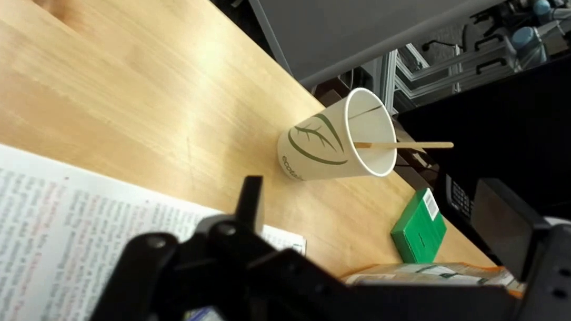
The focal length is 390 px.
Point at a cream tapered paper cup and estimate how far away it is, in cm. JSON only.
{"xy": [313, 145], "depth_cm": 38.1}
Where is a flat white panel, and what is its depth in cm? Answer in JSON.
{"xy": [57, 242], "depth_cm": 25.6}
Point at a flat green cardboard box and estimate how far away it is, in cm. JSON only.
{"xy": [418, 233], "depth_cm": 56.7}
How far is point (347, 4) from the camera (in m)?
1.378
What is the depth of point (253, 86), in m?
0.429
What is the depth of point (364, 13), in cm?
135.2
